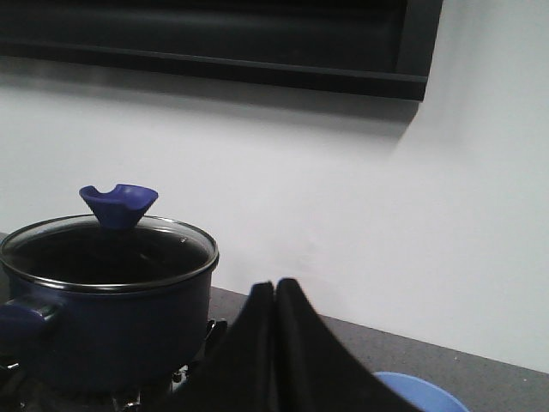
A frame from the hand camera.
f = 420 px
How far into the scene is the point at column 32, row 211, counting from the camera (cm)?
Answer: About 73.8 cm
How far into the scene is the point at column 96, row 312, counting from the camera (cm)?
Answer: About 29.1 cm
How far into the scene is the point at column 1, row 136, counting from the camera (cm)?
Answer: About 72.7 cm
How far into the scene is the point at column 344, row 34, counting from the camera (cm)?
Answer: About 50.4 cm
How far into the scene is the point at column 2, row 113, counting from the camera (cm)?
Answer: About 71.8 cm
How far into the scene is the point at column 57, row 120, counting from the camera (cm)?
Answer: About 68.8 cm
